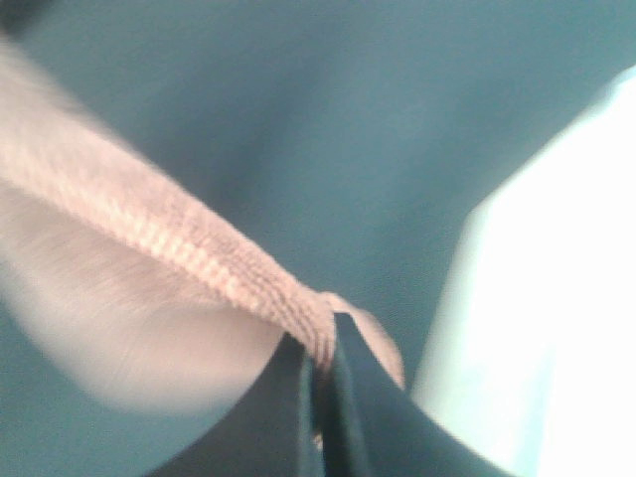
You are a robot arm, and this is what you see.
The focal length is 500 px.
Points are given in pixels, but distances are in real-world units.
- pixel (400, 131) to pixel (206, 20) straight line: 23.2 centimeters
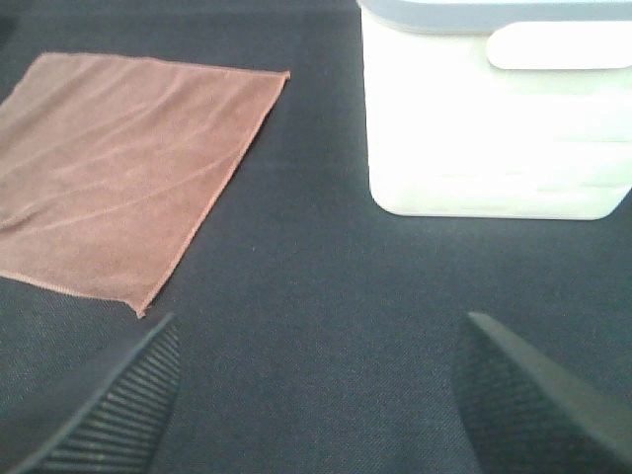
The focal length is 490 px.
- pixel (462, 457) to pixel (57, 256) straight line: 35.7 centimeters
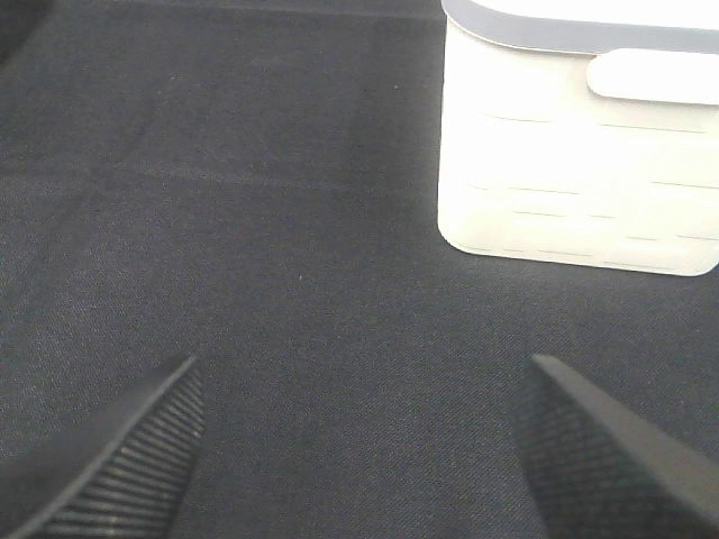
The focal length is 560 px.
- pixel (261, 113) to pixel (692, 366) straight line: 41.8 centimeters
